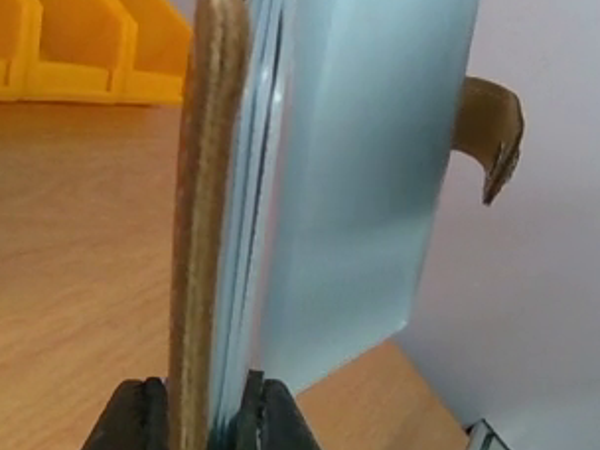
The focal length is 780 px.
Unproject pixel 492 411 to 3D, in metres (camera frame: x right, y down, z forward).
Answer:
(0.189, 0.184, 0.826)

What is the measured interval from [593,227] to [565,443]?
8.40 inches

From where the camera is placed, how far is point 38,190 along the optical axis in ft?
1.679

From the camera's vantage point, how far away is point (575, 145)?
2.506ft

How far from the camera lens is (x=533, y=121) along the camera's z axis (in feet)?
2.537

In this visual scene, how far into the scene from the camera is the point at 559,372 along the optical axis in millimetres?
802

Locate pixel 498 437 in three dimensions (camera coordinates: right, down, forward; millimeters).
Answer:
(195, 211, 832)

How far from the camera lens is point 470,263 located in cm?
81.1

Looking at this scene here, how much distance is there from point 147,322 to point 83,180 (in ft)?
0.406

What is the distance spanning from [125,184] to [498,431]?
468mm

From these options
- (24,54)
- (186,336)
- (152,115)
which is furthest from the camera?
(152,115)

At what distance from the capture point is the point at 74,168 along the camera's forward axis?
565mm

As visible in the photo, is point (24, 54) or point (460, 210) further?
point (460, 210)

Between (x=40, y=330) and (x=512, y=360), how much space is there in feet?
1.723

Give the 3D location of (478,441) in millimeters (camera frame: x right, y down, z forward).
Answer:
(168, 206, 795)

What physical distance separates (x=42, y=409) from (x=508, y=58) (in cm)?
56.6

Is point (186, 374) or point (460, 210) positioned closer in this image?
point (186, 374)

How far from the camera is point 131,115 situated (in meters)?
0.695

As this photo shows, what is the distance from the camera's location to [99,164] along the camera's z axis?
59.5cm

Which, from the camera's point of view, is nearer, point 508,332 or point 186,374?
point 186,374

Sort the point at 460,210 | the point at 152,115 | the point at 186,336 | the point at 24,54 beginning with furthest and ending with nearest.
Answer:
the point at 460,210 → the point at 152,115 → the point at 24,54 → the point at 186,336

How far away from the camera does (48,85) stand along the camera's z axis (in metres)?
0.544

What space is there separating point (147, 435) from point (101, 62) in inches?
22.90
